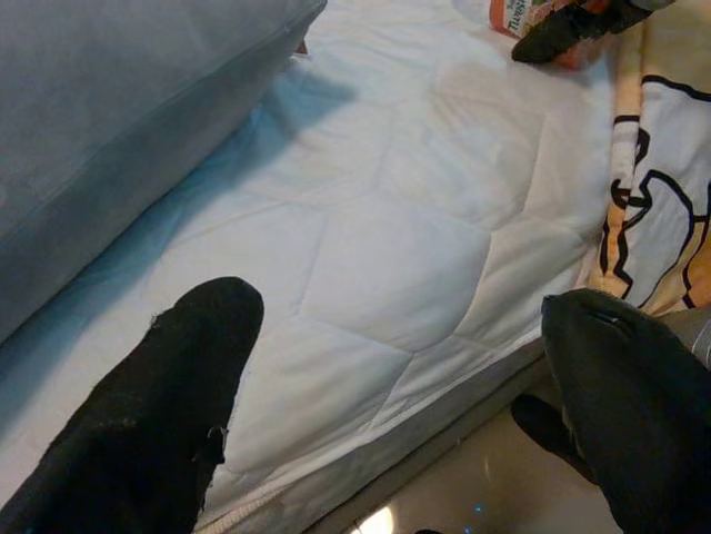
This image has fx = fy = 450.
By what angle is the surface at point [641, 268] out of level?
50 degrees
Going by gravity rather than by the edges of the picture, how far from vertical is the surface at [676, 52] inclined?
75 degrees
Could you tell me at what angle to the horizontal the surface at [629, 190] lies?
45 degrees
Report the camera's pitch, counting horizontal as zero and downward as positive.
66 degrees
